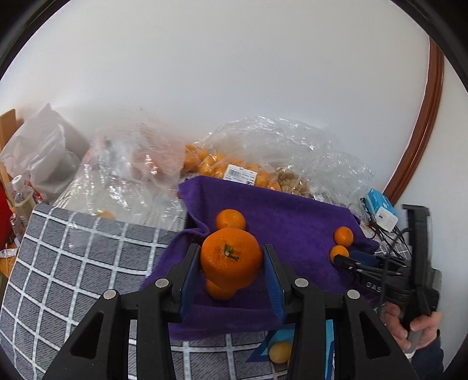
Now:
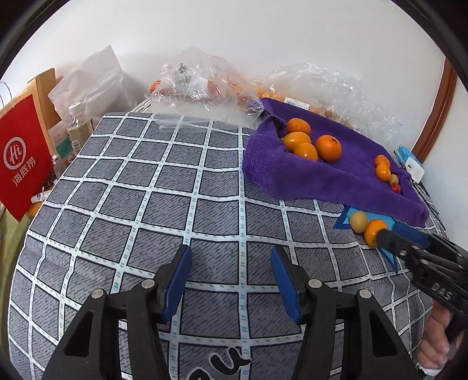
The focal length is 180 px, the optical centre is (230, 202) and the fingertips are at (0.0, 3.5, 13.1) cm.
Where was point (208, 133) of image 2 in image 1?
[119, 247]
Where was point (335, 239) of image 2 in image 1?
[246, 374]
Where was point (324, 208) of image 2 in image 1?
[238, 342]
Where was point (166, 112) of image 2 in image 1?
[83, 212]
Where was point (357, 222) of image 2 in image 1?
[275, 358]
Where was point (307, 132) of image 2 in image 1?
[239, 228]
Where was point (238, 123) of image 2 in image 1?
[156, 224]
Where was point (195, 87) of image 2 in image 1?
[120, 166]
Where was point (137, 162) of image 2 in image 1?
[58, 285]
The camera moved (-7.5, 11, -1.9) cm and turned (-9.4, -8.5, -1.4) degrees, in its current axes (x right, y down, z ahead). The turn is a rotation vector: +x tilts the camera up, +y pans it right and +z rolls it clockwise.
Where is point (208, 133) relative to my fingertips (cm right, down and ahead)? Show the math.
In image 1: (119, 247)
Lens distortion: too large to triangulate
Estimated depth: about 22.3 cm
Right of the camera: about -3.0 cm
Down from the camera: about -9.1 cm
From the fingertips = (right, down, depth) - fingertips = (-3.0, -9.1, 22.3) - (0.0, 3.5, 13.1) = (-3.0, -12.6, 9.2) cm
Would the fingertips close on that exact spot? no
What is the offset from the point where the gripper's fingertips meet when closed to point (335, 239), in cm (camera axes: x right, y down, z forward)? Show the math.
In image 1: (246, 374)
Lens distortion: too large to triangulate
Estimated depth: about 15.5 cm
Right of the camera: about 10.5 cm
Down from the camera: about 3.7 cm
From the fingertips = (right, down, depth) - fingertips = (10.5, 3.7, 15.5) - (0.0, 3.5, 13.1) = (10.5, 0.2, 2.4) cm
Would the fingertips close on that exact spot? no
